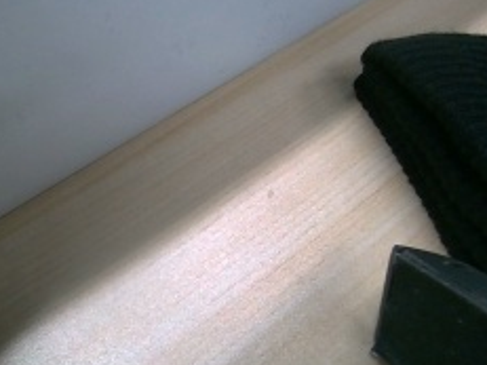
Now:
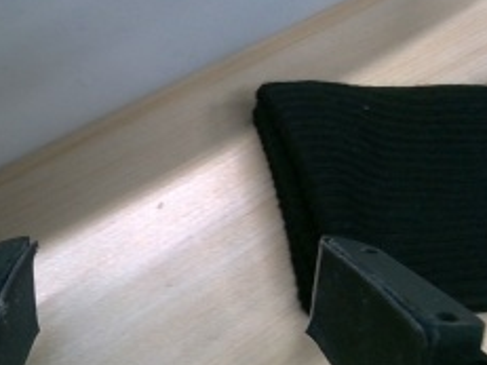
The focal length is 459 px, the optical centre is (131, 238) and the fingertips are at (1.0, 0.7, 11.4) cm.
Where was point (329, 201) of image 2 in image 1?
out of view
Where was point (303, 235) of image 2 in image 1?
[465, 201]
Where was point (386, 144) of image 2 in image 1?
out of view
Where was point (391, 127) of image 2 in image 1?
out of view
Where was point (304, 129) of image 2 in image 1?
[441, 79]
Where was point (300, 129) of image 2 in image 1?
[436, 80]
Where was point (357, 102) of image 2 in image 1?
out of view
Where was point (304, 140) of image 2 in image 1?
[445, 90]
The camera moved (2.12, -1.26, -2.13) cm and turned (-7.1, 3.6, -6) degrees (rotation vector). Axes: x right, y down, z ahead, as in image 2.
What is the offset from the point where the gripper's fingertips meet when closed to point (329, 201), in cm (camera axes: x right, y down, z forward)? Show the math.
Match in image 1: out of view, so can't triangulate
Depth by eye ≈ 13.4 cm
Right of the camera = (x − centre x) × depth ÷ focal length = (329 − 131) × 13.4 ÷ 459 = 5.8 cm
Down from the camera = (y − centre y) × depth ÷ focal length = (201 − 238) × 13.4 ÷ 459 = -1.1 cm
From the fingertips = (right, down, depth) − fingertips = (5.8, -1.1, 13.4) − (1.0, 0.7, 11.4) = (4.8, -1.8, 2.0) cm
Would closing now pinch that exact spot? no
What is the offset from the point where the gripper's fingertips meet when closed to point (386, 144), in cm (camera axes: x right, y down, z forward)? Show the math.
Match in image 1: out of view, so can't triangulate
Depth by eye ≈ 14.8 cm
Right of the camera = (x − centre x) × depth ÷ focal length = (386 − 131) × 14.8 ÷ 459 = 8.2 cm
Down from the camera = (y − centre y) × depth ÷ focal length = (144 − 238) × 14.8 ÷ 459 = -3.0 cm
From the fingertips = (right, down, depth) − fingertips = (8.2, -3.0, 14.8) − (1.0, 0.7, 11.4) = (7.2, -3.7, 3.4) cm
Would closing now pinch that exact spot? no
